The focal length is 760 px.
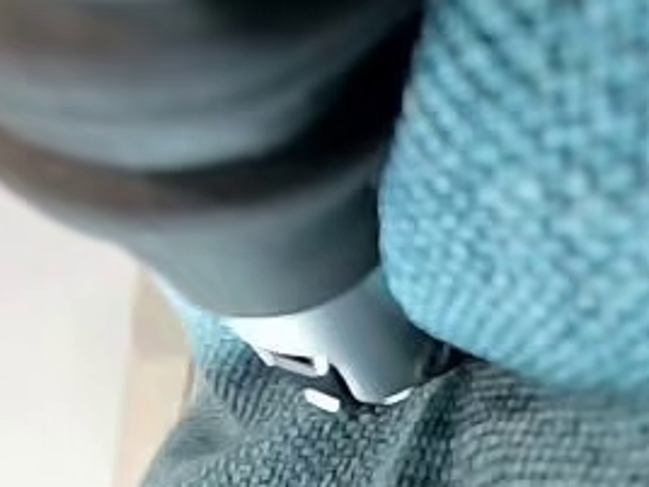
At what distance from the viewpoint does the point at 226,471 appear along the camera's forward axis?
0.111 meters

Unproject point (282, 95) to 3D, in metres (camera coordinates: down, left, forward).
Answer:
(-0.012, 0.003, 0.065)

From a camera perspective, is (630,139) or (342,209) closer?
(630,139)

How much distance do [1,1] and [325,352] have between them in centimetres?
4.9

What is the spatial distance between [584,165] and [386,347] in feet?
0.131

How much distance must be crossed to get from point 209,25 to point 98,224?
0.95 inches

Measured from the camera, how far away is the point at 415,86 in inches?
2.67

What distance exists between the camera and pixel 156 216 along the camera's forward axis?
2.83 inches

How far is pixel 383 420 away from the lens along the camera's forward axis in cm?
9.6

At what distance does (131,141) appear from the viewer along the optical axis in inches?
2.68

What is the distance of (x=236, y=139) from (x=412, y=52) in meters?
0.017

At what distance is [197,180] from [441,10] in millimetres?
26

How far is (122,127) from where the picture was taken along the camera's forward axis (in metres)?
0.066

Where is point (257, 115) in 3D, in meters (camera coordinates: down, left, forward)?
(-0.011, 0.005, 0.066)

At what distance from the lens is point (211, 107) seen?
65mm

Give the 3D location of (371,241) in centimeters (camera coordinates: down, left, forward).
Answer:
(0.0, -0.5, 8.1)

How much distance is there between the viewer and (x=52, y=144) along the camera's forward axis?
2.81 inches

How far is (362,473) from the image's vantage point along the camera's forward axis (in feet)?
0.310
